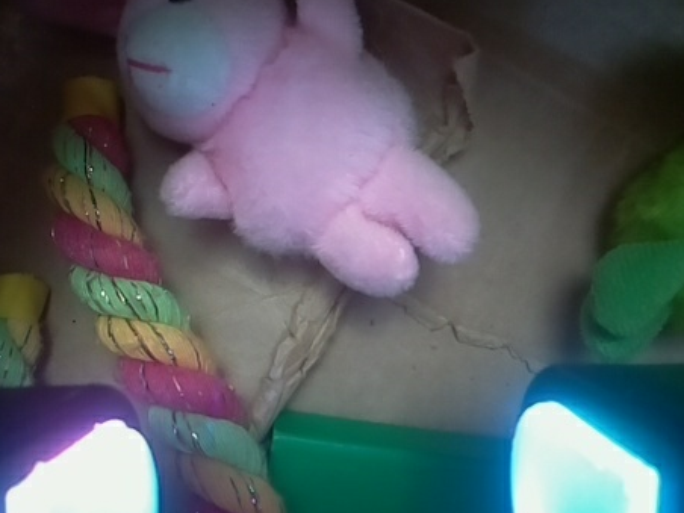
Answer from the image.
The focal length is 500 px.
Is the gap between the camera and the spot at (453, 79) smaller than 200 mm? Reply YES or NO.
YES
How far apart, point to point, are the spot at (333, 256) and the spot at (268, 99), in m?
0.032 m
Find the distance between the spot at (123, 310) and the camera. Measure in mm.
98 mm
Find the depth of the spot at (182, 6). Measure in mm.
85 mm
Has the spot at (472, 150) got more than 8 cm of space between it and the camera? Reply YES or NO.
YES
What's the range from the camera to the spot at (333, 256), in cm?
9.8 cm
